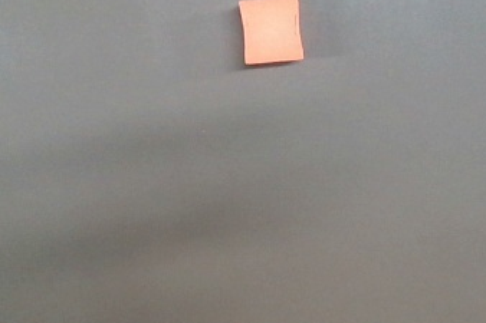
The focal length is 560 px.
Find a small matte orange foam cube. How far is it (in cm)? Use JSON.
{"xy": [269, 17], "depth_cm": 58.8}
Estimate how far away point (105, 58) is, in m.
0.62
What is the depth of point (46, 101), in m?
0.63
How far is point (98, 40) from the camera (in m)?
0.62
